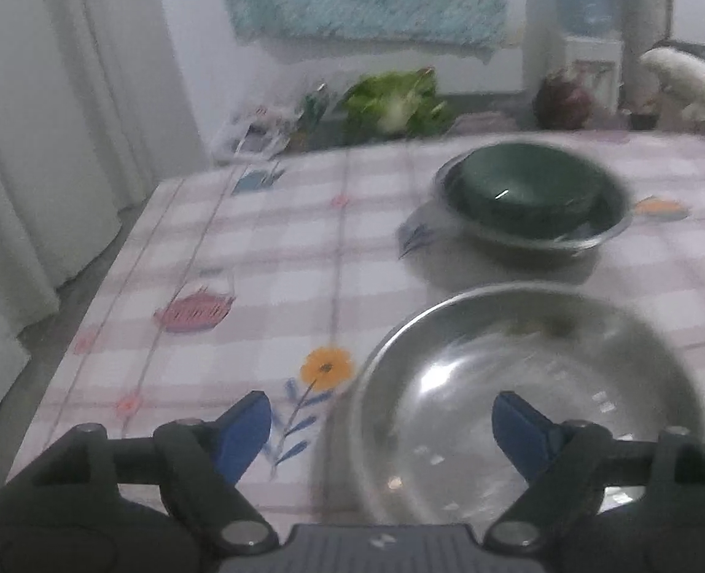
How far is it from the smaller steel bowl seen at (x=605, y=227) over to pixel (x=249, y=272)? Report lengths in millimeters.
I'd say 296 mm.

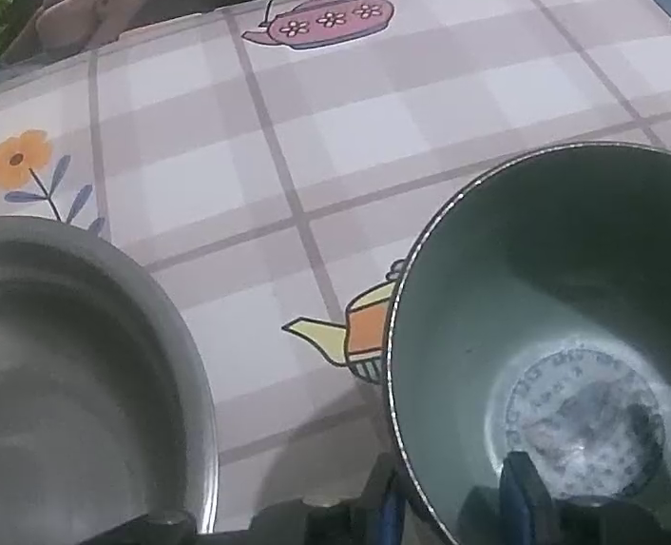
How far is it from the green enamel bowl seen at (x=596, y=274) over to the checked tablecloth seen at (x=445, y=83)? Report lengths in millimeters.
I'd say 149 mm.

